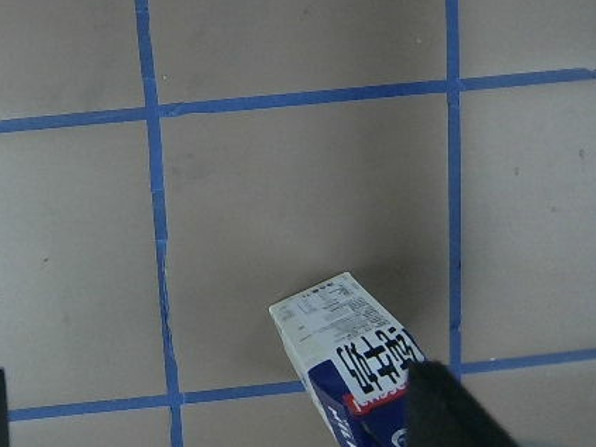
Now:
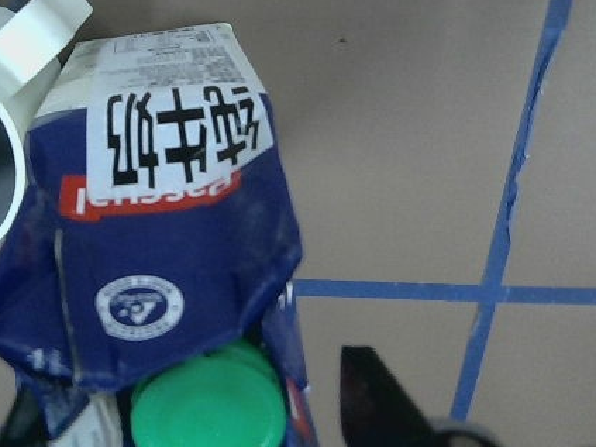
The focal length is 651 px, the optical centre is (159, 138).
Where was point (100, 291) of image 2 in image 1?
moved
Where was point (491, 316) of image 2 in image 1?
[179, 415]
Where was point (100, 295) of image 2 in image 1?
moved
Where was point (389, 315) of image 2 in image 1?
[116, 422]
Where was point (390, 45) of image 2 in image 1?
[74, 259]
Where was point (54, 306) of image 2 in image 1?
moved
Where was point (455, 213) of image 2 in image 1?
[138, 351]
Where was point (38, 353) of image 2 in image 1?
moved
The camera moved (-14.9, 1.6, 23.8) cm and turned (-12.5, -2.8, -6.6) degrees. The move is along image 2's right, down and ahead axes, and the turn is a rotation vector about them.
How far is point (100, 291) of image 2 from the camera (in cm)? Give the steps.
Match in image 1: it moved, so can't triangulate
Depth by eye ≈ 12.9 cm
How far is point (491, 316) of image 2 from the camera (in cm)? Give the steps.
Match in image 1: (179, 415)
Lens distortion: small
With the camera's turn undone = (179, 415) rotated by (12.5, 2.8, 6.6) degrees = (187, 262)
Parallax in x = 187 − 491 = -304 px
Pixels from centre = 187 − 159 = 28 px
Depth = (focal length × move right − pixels from centre × move ahead) / parallax = (651 × (-14.9) − 28 × 23.8) / (-304) = (-9699.9 − 666.4) / (-304) = -10366.3 / (-304) = 34.1 cm
